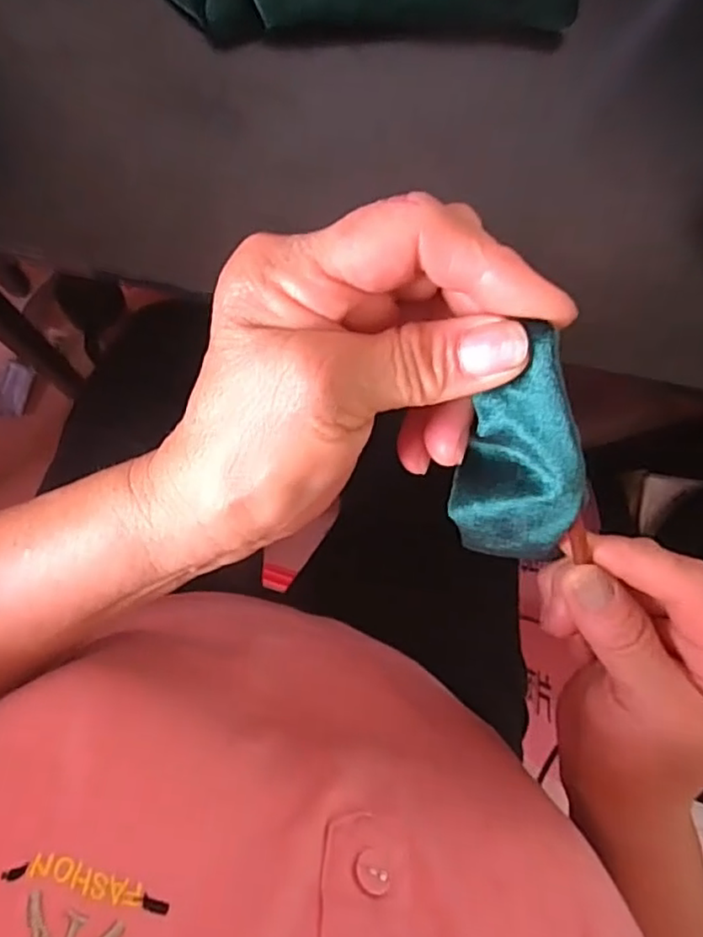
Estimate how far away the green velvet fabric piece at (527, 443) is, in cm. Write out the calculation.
Edge pixels: (551, 326), (493, 556)
Physical size ≈ 7.9 cm
Size in pixels = √((551 - 493)² + (556 - 326)²) = 237 px
Focal length ≈ 630 px
Depth = focal length · physical size / size in pixels = 630 · 7.9 / 237 = 21.0 cm
